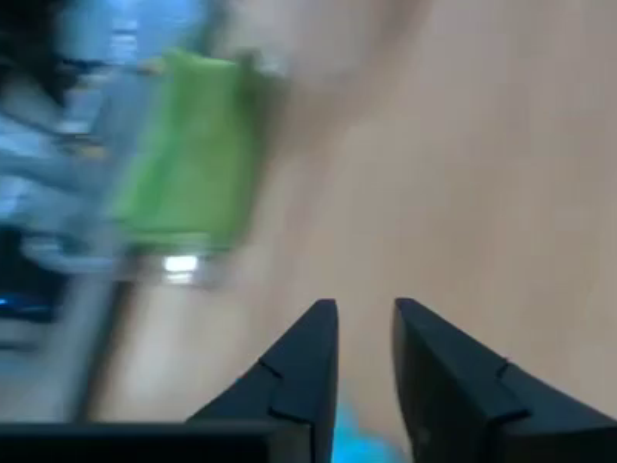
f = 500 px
Q1. Estimate the camera's range to pixel column 530, row 448. In centimetres, please. Digits only.
A1. 4.9

Q2. Pixel column 516, row 63 — depth in centimetres? Digits only.
A2. 28.8

Q3. Find the distance between pixel column 417, row 54 and the camera. In centimetres, please. Digits only.
A3. 34.4

Q4. From this vantage point, how far off is pixel column 476, row 2 in centimetres? Digits only.
A4. 32.2

Q5. Pick the nearer of pixel column 14, row 153 and pixel column 374, row 240.
A5. pixel column 374, row 240

Q6. Checking: how far is pixel column 430, row 25 from my camera right now in centimetres? Digits only.
A6. 34.4

